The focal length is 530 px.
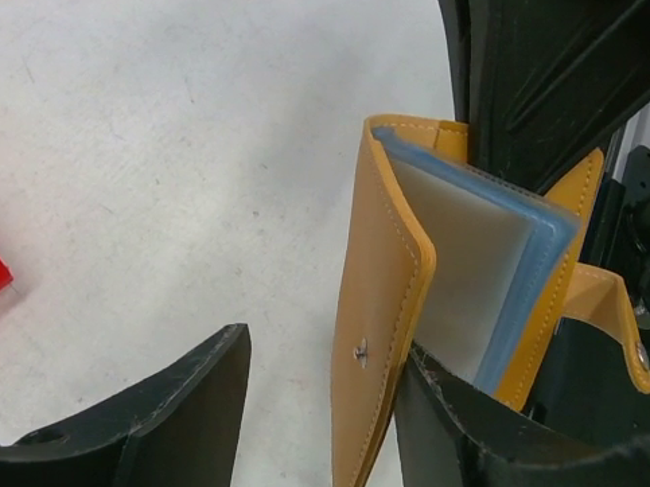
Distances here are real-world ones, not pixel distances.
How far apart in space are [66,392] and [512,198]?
241mm

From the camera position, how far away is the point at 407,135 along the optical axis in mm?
166

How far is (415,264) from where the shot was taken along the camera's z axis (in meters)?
0.108

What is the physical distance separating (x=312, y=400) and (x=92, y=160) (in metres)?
0.199

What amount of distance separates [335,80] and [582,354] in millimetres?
278

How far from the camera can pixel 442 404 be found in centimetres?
8.9

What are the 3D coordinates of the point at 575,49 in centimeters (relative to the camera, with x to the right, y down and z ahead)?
(7.3, -5.6, 15.6)

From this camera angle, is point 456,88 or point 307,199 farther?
point 307,199

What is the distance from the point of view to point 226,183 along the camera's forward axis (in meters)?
0.353

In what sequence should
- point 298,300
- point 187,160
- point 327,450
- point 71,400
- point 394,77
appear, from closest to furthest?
1. point 71,400
2. point 327,450
3. point 298,300
4. point 187,160
5. point 394,77

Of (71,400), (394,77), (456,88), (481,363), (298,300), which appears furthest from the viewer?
(394,77)

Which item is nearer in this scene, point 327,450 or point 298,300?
point 327,450

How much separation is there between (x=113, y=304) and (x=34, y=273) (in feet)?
0.149

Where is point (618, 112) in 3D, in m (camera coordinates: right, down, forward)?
(0.088, -0.039, 0.158)

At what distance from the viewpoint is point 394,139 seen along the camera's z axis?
0.522 ft

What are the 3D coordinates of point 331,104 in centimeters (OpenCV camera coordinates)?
(0.5, -10.5, 41.1)

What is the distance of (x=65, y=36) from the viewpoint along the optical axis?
36.8 cm

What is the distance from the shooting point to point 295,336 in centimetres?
31.9

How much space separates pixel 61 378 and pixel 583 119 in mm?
265

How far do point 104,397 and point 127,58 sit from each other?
23.2 centimetres

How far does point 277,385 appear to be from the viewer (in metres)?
0.302

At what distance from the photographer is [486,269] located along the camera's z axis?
143 millimetres
